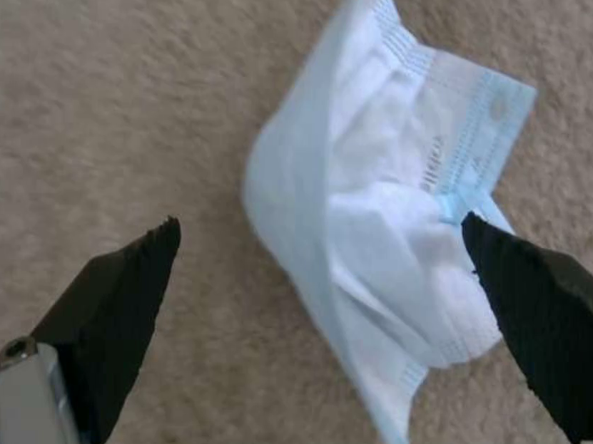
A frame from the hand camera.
**Question:** does point (507,296) sit closer to the lens than point (192,200) does
**Answer:** yes

**Question:** please estimate depth for point (248,71)
In centimeters, please.
**Answer:** The depth of point (248,71) is 13.2 centimeters.

**Question:** How much distance lies between point (507,296) and point (537,118), point to point, in centimeters?
**Answer:** Straight-line distance, point (507,296) to point (537,118): 7.0 centimeters.

**Question:** Give the depth of point (537,118) relative to the camera. In centimeters, please.
**Answer:** Point (537,118) sits 13.8 centimeters from the camera.

**Question:** From this vantage point, how far off is point (411,198), in centimeters?
**Answer:** Point (411,198) has a depth from the camera of 13.5 centimeters.

**Question:** how far away is point (18,190) from the camera in this shot
In centimeters, please.
**Answer:** Measured from the camera, point (18,190) is 13.0 centimeters away.

**Question:** What's the distance from my viewpoint to point (232,87), in centimeters?
**Answer:** The z-distance from the camera to point (232,87) is 13.2 centimeters.

